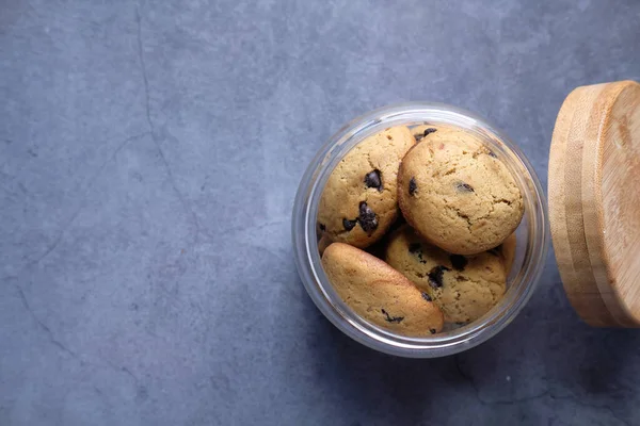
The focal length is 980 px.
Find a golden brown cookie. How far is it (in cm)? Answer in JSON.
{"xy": [458, 193], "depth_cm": 37.5}
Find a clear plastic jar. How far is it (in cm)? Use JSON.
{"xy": [524, 232], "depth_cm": 40.6}
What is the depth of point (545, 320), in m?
0.454
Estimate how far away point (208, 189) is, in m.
0.455
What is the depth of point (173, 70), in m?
0.460
